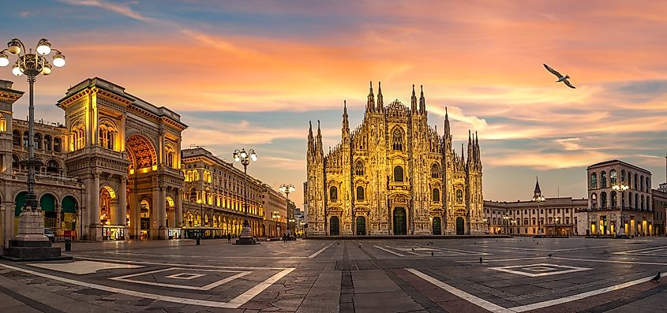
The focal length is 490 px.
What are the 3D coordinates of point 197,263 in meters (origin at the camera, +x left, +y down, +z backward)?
(5.39, 4.26, -19.31)

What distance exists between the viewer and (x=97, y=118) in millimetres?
62500

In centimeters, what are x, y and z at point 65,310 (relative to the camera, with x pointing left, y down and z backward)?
(480, 275, -871)

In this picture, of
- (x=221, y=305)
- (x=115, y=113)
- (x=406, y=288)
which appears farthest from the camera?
(x=115, y=113)

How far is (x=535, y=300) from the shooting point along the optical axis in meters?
9.34

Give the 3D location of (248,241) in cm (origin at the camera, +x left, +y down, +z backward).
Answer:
(764, 764, -4362)

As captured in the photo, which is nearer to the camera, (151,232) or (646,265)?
(646,265)

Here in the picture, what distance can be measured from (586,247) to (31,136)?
36.0m

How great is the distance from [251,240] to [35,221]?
23.9 m

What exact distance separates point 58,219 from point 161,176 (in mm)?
18342

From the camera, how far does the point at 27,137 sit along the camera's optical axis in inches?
2480

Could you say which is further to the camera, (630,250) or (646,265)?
(630,250)

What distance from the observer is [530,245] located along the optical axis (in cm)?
4000

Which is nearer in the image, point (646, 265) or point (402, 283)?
point (402, 283)

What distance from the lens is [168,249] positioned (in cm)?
3541

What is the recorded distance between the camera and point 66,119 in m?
67.6

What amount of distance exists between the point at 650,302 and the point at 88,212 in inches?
2489

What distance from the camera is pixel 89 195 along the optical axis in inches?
2392

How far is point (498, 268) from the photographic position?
16016 millimetres

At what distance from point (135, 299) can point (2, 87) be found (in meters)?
59.1

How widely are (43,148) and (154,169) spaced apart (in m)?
15.5

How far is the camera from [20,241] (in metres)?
20.9

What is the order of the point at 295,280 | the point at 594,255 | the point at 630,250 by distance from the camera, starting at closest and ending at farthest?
the point at 295,280 < the point at 594,255 < the point at 630,250
